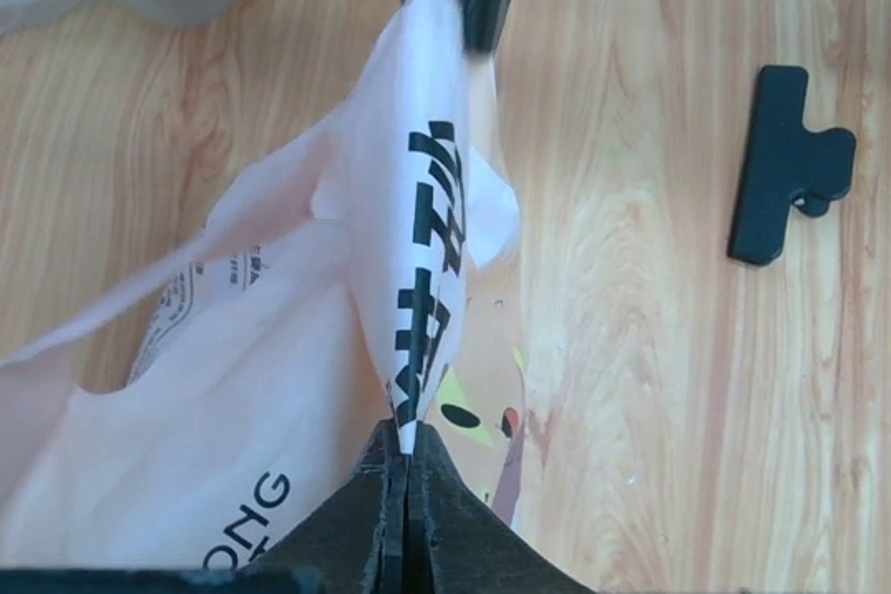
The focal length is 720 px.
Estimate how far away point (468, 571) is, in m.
0.08
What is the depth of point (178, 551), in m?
0.13
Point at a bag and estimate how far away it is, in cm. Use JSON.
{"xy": [339, 311], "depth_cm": 14.5}
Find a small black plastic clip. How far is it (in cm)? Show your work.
Position in the image: (797, 161)
Edges: (744, 160), (852, 179)
Span in pixels = √((852 - 744)² + (179 - 160)²) = 110 px
True span ≈ 4.7 cm
Depth = focal length · true span / span in pixels = 720 · 4.7 / 110 = 30.8 cm
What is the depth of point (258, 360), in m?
0.14
